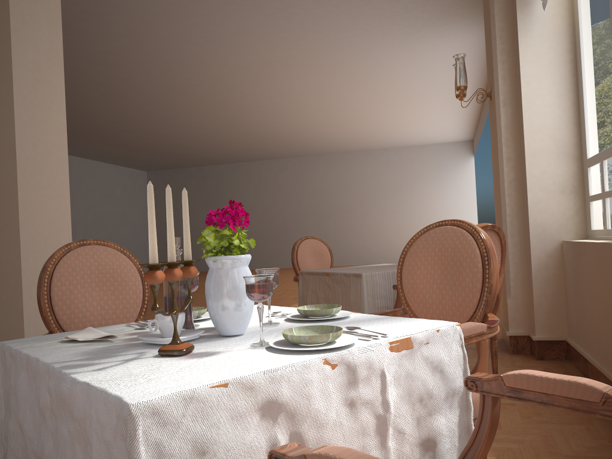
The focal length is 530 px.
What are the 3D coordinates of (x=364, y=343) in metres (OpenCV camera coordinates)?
(0.11, 0.20, 1.01)

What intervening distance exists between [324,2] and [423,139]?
1073cm

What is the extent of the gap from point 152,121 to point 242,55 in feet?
16.1

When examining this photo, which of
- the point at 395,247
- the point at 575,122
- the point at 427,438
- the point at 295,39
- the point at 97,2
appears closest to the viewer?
the point at 427,438

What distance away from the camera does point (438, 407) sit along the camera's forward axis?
3.64 ft

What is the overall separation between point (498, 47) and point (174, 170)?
17.9 meters

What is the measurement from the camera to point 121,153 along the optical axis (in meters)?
16.7

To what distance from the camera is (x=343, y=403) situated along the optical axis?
3.09ft

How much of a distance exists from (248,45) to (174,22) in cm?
135

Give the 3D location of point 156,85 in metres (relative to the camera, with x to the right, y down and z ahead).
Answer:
(-2.83, -2.85, 10.04)

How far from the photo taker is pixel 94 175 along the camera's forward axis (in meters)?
17.7

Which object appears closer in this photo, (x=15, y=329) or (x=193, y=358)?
(x=193, y=358)

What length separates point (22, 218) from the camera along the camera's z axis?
4647mm

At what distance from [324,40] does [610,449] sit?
7314 millimetres

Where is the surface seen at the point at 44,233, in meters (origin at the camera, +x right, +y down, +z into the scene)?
(-2.41, -0.02, 4.89)

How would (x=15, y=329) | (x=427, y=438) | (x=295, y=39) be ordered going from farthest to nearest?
(x=295, y=39) > (x=15, y=329) > (x=427, y=438)

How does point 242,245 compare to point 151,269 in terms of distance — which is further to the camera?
point 242,245

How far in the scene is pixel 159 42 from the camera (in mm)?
7973

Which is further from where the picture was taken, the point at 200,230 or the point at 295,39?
the point at 200,230

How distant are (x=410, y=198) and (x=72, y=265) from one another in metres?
16.9

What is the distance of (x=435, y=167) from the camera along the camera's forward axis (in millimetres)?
17919

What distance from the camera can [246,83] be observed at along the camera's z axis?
10.2 meters

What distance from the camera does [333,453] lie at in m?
0.63
